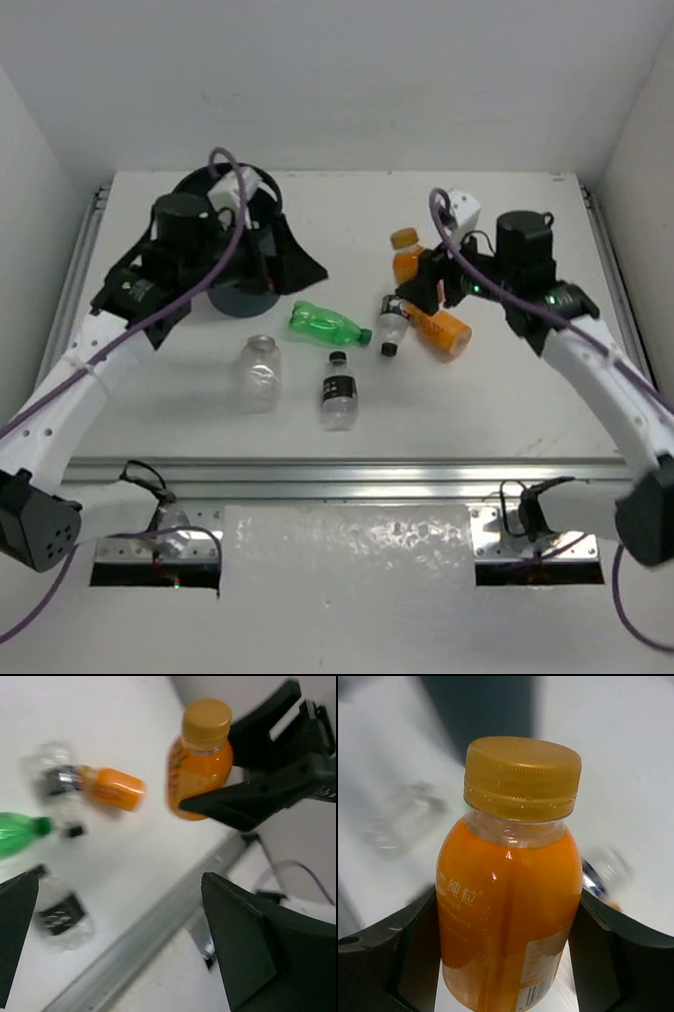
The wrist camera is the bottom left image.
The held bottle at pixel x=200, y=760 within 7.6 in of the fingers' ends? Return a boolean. true
